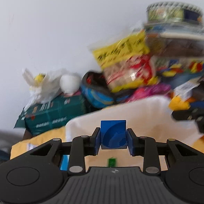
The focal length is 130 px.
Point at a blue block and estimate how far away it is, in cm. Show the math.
Location: (113, 134)
Edge pixels: (113, 120), (114, 149)
Span in the image = √((114 − 113)² + (149 − 120)²) = 29 px
Physical span ≈ 3.3 cm
Distance = focal length × physical span / span in the image = 130 × 3.3 / 29 = 14.8 cm
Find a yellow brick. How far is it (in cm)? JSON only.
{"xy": [178, 104], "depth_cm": 18.1}
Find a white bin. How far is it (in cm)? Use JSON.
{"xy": [148, 114], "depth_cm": 36.5}
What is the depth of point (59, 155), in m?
0.083
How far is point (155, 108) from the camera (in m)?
0.359
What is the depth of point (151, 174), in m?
0.056
